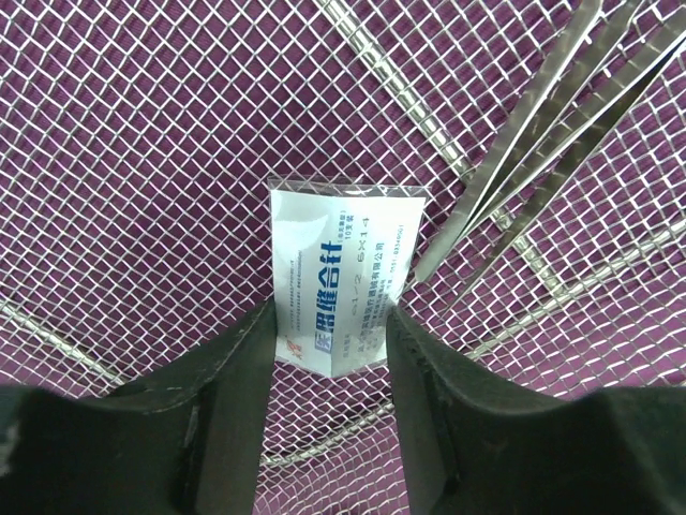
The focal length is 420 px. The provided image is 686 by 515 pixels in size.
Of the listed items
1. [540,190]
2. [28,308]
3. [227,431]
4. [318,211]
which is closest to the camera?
[227,431]

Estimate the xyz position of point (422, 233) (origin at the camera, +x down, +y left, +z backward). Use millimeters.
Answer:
(-9, -29, -137)

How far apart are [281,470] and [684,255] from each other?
185mm

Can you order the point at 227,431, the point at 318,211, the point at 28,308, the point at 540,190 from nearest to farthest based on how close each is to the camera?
the point at 227,431, the point at 318,211, the point at 540,190, the point at 28,308

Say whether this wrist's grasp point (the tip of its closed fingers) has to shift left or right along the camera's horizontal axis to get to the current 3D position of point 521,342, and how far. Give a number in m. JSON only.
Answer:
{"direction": "right", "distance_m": 0.072}

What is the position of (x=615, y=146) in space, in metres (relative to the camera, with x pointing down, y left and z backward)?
(-0.033, -0.082, -0.121)

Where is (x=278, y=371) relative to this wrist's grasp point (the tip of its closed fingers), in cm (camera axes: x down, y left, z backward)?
(2.6, 2.1, -1.8)

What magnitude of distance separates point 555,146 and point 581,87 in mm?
16

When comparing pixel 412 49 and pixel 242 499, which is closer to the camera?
pixel 242 499

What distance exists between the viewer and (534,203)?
13.0cm

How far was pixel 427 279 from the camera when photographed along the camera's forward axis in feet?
0.471

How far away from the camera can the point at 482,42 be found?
0.109 m

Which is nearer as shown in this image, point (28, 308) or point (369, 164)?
point (369, 164)

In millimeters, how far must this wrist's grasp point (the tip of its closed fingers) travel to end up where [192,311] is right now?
50

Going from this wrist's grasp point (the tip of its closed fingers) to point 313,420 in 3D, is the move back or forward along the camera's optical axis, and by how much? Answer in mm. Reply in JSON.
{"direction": "forward", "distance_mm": 32}

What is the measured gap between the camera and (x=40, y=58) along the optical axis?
0.113 meters

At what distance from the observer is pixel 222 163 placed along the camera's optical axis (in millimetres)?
126

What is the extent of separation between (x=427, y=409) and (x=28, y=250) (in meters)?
0.142

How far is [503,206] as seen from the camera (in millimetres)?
131

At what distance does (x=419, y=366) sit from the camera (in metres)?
0.089

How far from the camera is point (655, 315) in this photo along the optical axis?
0.151m

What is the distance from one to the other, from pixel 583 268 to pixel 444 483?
4.22 inches

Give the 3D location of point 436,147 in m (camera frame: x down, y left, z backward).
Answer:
(-0.033, -0.030, -0.122)

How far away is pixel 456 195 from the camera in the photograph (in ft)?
0.426

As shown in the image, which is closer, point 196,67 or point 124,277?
point 196,67

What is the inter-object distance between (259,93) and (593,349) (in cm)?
14.9

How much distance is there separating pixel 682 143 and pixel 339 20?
10.4 cm
